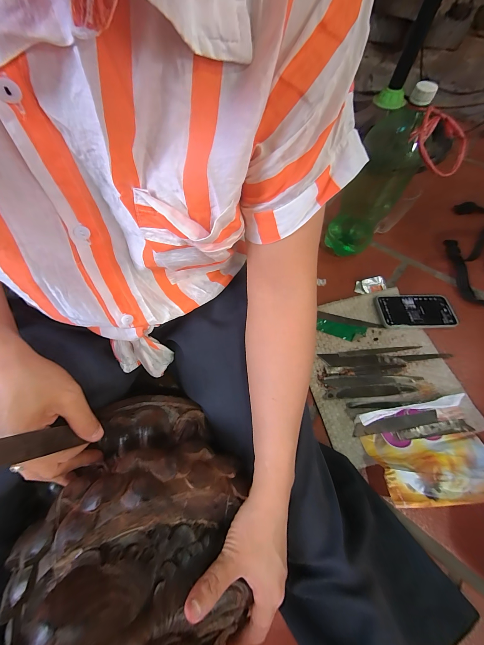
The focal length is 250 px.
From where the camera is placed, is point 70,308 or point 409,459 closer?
point 70,308

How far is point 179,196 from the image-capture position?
0.562 feet

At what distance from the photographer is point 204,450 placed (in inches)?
10.46

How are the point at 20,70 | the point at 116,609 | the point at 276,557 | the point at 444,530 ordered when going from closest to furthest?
1. the point at 20,70
2. the point at 116,609
3. the point at 276,557
4. the point at 444,530

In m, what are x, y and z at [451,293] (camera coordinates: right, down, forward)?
(0.472, -0.070, 0.574)

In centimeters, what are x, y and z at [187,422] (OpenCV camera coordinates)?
(-7.0, 12.5, 31.9)

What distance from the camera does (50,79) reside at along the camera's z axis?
0.118 meters

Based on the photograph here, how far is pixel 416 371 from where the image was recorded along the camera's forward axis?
0.504m

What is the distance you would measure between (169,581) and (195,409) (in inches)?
6.00

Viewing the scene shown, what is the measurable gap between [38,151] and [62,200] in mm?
34

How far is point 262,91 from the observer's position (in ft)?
0.435

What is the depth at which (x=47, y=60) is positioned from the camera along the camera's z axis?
11.3 cm

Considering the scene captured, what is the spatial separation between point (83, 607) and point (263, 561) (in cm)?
14.5

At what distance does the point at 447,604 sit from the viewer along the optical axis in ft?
1.186

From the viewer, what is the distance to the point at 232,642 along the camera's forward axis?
24.8 cm

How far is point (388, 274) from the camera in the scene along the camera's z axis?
23.79 inches

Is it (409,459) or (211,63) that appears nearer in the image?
(211,63)

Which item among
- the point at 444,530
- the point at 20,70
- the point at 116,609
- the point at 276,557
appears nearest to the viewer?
the point at 20,70

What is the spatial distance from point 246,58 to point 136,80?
2.50 inches

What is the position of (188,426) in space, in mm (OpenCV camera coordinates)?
(-68, 130, 318)

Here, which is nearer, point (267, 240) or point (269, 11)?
point (269, 11)

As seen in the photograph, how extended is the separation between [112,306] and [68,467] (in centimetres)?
15.9

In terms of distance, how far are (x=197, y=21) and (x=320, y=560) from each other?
0.439 meters
